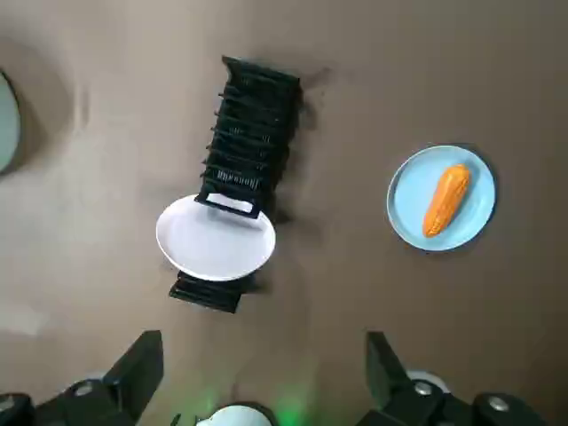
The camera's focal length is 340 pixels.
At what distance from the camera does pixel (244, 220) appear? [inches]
~23.5in
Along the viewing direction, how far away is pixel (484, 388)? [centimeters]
~69.5cm
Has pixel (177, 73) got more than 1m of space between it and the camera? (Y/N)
N
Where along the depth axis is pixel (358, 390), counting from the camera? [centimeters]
~70.7cm
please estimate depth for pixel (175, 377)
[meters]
~0.714m
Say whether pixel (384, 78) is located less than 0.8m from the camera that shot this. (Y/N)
Y
